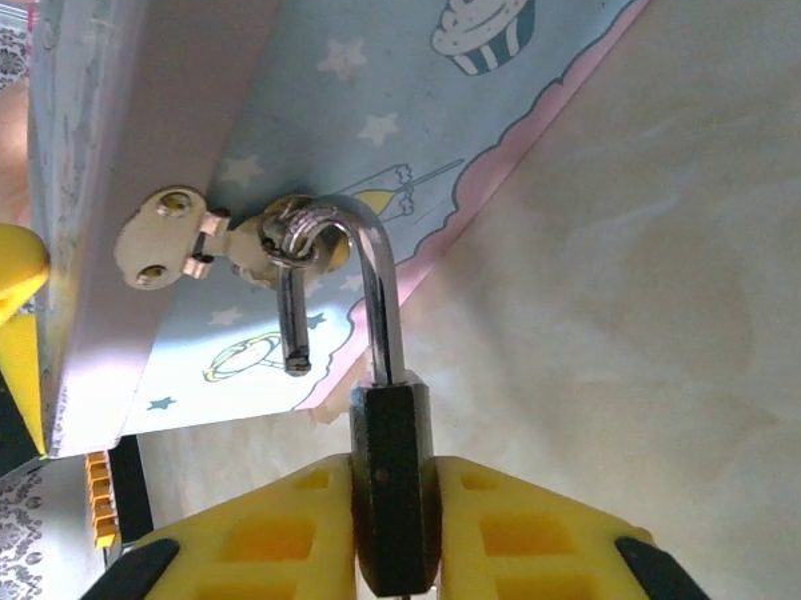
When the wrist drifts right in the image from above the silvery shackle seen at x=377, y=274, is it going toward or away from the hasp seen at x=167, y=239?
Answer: away from
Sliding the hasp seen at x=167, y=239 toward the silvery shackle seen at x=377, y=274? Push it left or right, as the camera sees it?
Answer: right
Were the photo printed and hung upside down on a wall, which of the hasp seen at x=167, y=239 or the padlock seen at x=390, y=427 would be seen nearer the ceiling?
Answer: the padlock
